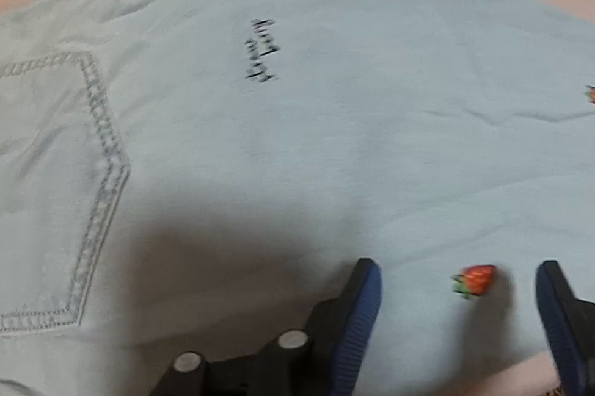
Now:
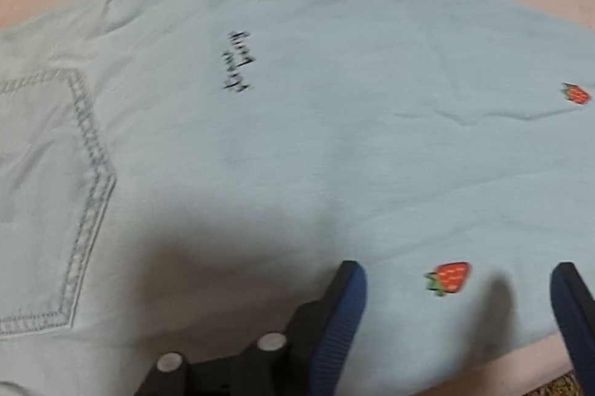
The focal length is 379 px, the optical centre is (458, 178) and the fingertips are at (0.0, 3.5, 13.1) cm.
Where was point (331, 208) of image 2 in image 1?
[356, 206]
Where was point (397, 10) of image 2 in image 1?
[425, 3]
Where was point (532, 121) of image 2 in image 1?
[558, 123]
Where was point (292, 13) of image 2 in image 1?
[318, 3]
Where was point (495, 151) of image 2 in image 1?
[522, 153]
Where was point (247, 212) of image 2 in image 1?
[269, 207]
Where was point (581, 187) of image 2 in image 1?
out of view
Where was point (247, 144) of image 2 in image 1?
[270, 137]
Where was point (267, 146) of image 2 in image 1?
[292, 139]
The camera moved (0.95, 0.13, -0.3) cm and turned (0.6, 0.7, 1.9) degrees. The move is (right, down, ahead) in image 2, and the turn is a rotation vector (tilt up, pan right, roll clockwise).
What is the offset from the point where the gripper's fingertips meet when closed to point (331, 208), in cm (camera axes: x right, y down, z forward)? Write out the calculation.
In image 1: (356, 206)
Lens distortion: too large to triangulate
Estimated depth ≈ 13.1 cm
Right of the camera ≈ -4.6 cm
Down from the camera ≈ 1.1 cm
From the fingertips = (right, down, depth) - fingertips = (-4.6, 1.1, 13.1) - (0.0, 3.5, 13.1) = (-4.6, -2.4, 0.0) cm
Between the fingers? no
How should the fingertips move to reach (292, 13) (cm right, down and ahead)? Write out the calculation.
In image 1: (318, 3)
Lens distortion: too large to triangulate
Estimated depth ≈ 15.0 cm
Right of the camera ≈ -7.6 cm
Down from the camera ≈ -7.6 cm
From the fingertips = (right, down, depth) - fingertips = (-7.6, -7.6, 15.0) - (0.0, 3.5, 13.1) = (-7.6, -11.1, 1.9) cm
Between the fingers? no
